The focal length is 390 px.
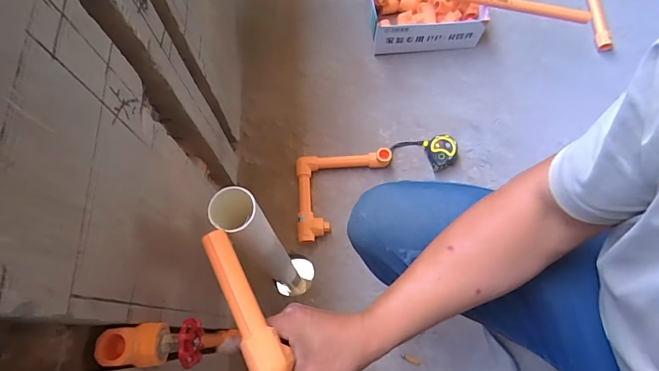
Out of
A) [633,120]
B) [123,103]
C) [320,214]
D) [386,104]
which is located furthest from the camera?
[386,104]

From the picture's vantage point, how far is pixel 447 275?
397 mm

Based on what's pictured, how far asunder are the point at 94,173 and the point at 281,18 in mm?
835

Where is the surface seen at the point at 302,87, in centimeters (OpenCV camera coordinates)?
(-6.9, -25.3, 100.6)

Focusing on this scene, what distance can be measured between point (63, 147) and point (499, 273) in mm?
410

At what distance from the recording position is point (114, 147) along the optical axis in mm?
382

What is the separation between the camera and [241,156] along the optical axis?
923 millimetres

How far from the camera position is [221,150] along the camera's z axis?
2.543ft

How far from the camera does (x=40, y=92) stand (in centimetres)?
28.6

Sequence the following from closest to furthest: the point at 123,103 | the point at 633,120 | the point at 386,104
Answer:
the point at 633,120 → the point at 123,103 → the point at 386,104

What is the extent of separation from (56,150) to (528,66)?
3.504ft

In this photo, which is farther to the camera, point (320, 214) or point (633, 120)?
point (320, 214)

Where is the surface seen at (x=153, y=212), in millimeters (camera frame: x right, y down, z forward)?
(-208, 32, 460)

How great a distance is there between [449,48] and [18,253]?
1.01 meters

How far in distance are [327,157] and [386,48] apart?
0.34 metres

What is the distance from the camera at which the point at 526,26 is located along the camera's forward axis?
3.340ft

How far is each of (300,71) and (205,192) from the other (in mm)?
494

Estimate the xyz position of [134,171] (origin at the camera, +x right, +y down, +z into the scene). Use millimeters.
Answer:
(-210, -15, 418)

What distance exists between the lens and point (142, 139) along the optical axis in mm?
442

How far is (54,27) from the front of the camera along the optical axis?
12.14 inches

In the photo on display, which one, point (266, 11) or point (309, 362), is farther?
point (266, 11)

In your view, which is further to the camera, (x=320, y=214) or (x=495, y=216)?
(x=320, y=214)

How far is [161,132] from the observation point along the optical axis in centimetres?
49.7
